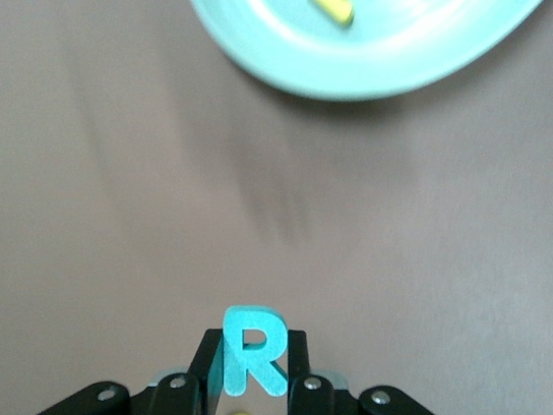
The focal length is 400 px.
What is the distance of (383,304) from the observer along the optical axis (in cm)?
23.5

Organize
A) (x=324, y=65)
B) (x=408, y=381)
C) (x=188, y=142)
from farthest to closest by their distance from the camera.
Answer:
(x=188, y=142), (x=408, y=381), (x=324, y=65)

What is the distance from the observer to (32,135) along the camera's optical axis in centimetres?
30.7

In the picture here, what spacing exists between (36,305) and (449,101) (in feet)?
1.158

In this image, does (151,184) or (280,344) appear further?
(151,184)

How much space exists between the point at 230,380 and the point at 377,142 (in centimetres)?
14.7

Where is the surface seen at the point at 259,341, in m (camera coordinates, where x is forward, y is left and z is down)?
(0.155, 0.007, 0.053)

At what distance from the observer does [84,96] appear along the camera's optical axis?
28.4cm

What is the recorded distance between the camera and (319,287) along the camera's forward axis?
247mm

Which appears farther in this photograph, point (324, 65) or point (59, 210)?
point (59, 210)

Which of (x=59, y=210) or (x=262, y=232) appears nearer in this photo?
(x=262, y=232)

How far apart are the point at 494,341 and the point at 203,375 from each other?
17.4 centimetres

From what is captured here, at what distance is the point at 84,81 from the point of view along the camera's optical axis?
283 millimetres

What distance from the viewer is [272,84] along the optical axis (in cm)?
23.7

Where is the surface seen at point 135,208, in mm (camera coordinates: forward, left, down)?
(285, 102, 0)

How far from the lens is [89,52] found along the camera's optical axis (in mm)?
277

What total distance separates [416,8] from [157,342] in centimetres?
27.8

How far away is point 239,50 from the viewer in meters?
0.213

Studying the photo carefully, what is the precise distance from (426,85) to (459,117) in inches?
0.96

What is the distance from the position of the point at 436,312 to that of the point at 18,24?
13.87 inches

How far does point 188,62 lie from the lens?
9.99 inches

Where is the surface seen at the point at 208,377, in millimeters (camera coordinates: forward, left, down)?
(126, 22, 55)

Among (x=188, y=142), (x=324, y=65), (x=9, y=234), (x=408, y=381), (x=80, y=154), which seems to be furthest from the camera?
(x=9, y=234)
